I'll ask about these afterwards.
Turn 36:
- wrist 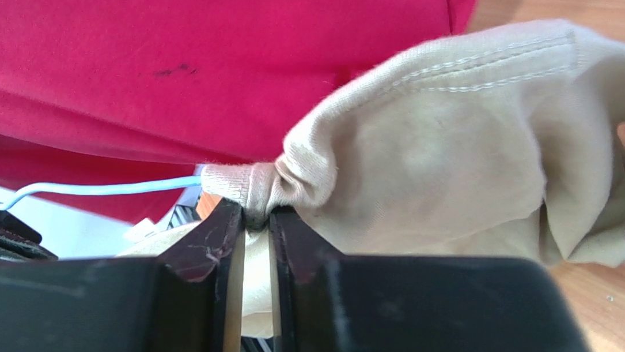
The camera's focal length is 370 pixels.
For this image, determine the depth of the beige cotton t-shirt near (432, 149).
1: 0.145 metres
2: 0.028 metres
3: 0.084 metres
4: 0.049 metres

1: 0.145 metres

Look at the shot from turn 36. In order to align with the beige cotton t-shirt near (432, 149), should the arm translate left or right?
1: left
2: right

2: right

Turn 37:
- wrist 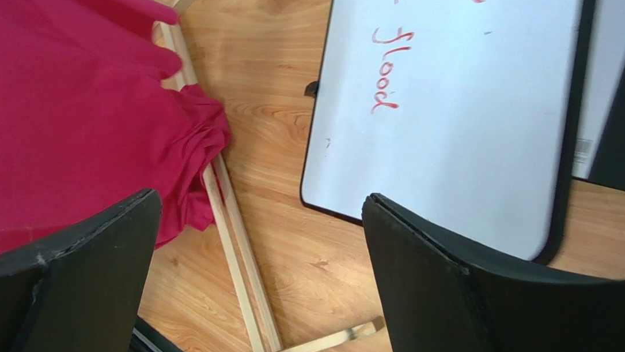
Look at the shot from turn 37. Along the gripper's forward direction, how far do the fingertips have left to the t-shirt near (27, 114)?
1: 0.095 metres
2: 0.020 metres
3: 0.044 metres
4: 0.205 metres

4: 0.205 metres

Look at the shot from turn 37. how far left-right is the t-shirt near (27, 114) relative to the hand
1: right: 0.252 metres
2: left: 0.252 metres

2: left: 0.252 metres

